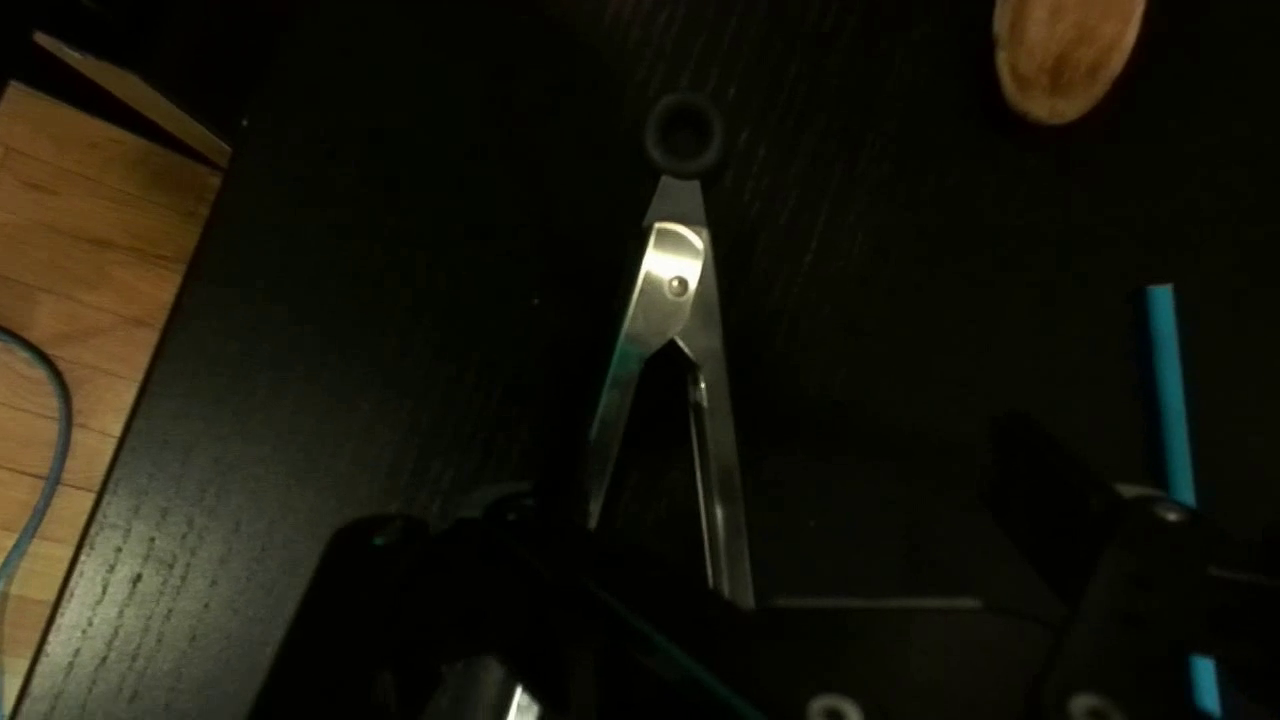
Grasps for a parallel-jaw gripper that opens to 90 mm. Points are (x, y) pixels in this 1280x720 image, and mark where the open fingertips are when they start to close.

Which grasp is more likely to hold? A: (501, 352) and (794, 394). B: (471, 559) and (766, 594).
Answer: A

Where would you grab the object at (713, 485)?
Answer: [[548, 333], [749, 332]]

